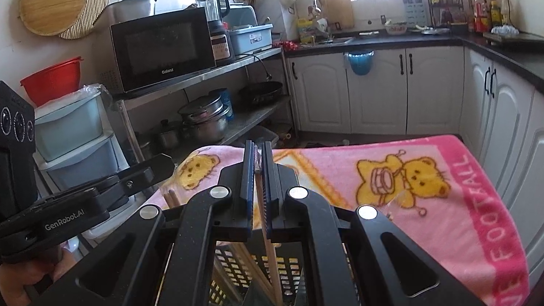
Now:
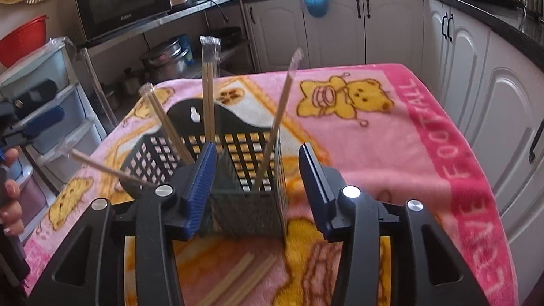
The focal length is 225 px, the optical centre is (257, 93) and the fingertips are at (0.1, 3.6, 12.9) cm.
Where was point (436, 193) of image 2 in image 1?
[483, 280]
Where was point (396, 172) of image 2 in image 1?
[450, 264]
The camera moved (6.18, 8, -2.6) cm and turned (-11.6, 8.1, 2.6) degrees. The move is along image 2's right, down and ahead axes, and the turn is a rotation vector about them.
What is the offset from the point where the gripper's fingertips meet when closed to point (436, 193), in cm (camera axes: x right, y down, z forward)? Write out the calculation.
Match in image 1: (483, 280)
Lens distortion: too large to triangulate
Estimated depth ~ 19.9 cm
Right of the camera ~ 23.3 cm
Down from the camera ~ 13.0 cm
Offset = (right, down, depth) - fingertips = (23.3, 13.0, 19.9) - (0.1, 3.6, 12.9) = (23.2, 9.4, 7.0) cm
Between the fingers? no
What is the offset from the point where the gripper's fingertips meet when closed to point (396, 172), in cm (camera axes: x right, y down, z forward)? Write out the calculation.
Match in image 1: (450, 264)
Lens distortion: too large to triangulate
Estimated depth ~ 25.6 cm
Right of the camera ~ 19.5 cm
Down from the camera ~ 11.2 cm
Offset = (right, down, depth) - fingertips = (19.5, 11.2, 25.6) - (0.1, 3.6, 12.9) = (19.4, 7.6, 12.7) cm
Between the fingers? no
